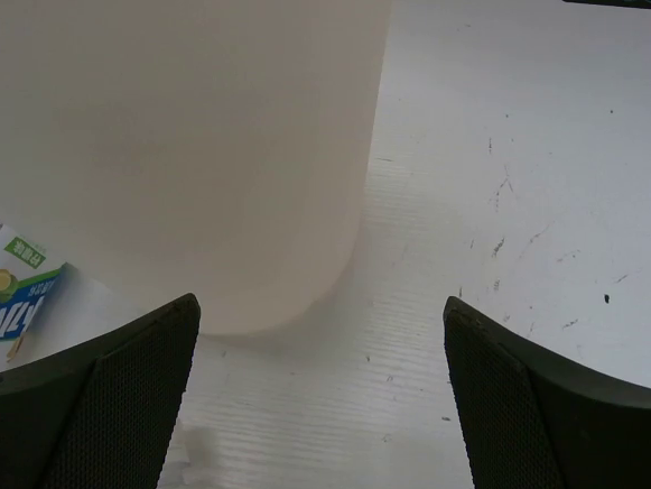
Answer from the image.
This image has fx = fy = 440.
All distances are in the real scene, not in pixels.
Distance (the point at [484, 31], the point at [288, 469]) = 355 millimetres.
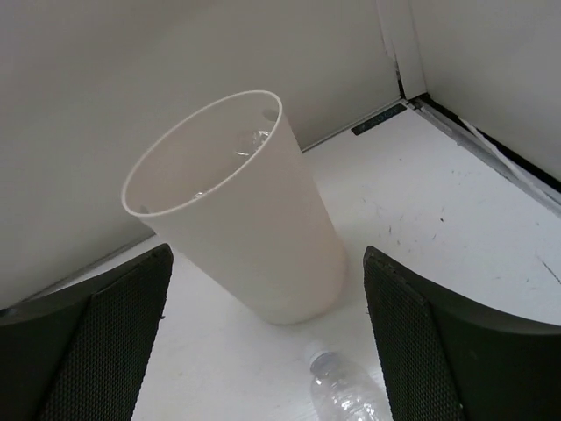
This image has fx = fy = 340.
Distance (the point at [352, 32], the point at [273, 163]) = 460 millimetres.
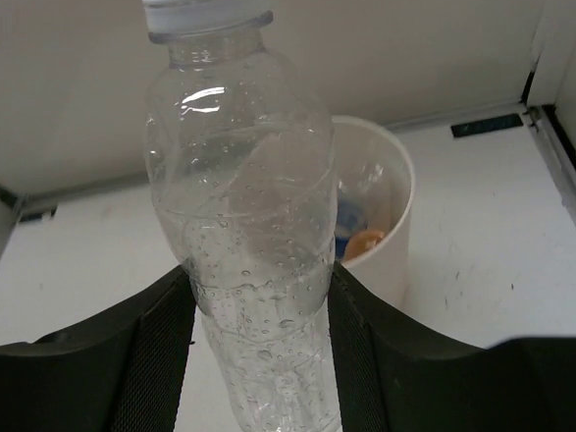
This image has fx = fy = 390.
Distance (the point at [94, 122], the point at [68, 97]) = 65 millimetres.
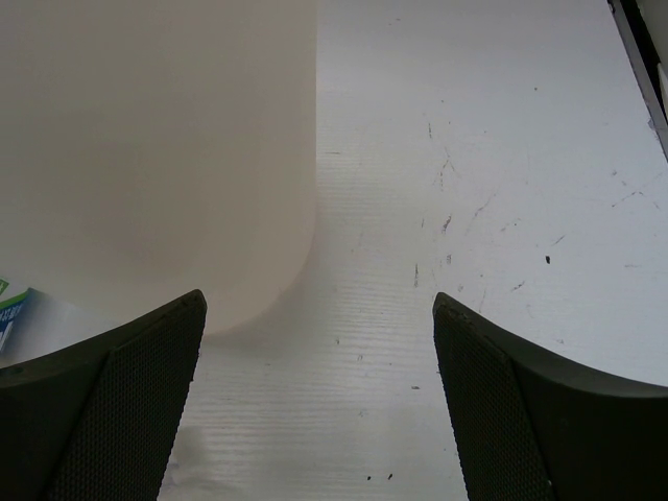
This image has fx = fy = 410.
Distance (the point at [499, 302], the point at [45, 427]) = 238 millimetres.
